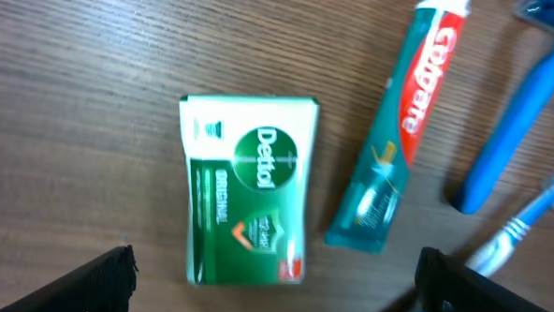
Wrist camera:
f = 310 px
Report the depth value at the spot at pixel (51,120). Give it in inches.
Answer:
The camera is 5.6 inches from the spot at pixel (51,120).
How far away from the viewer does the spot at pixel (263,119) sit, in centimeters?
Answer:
12.4 centimeters from the camera.
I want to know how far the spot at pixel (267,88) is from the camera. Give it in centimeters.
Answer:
14.9 centimeters.
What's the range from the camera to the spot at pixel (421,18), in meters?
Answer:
0.133 meters, roughly.
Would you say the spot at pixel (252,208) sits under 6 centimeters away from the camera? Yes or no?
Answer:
No
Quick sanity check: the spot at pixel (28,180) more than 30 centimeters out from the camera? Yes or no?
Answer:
No
